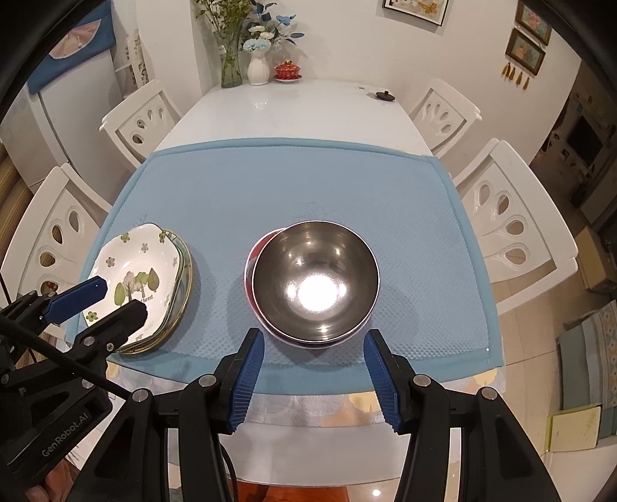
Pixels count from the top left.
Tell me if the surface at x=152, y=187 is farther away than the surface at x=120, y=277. Yes.
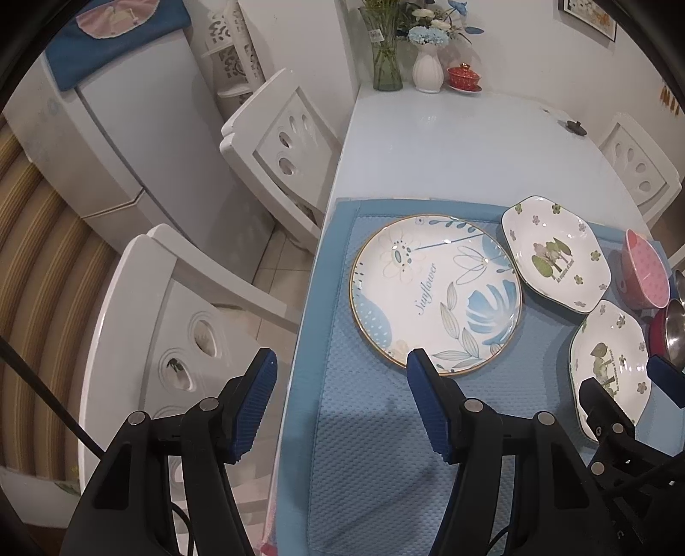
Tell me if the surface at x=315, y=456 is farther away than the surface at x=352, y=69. No.
